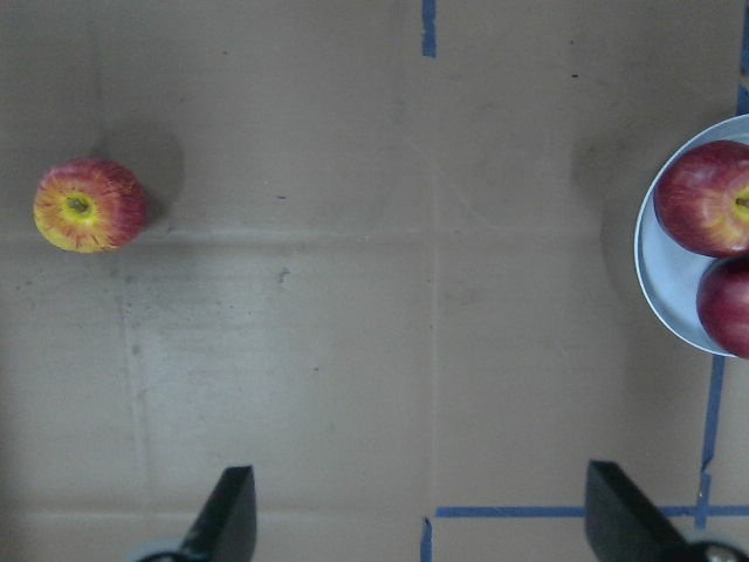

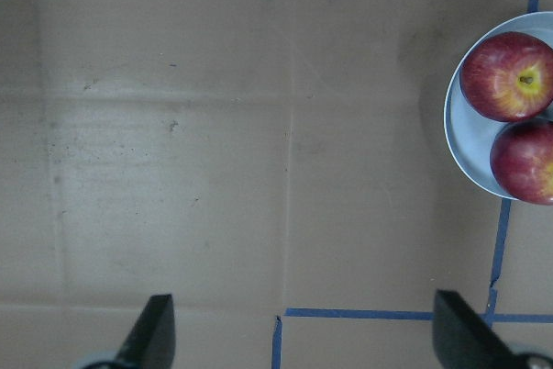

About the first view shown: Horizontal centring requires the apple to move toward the right.
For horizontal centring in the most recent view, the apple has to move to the left.
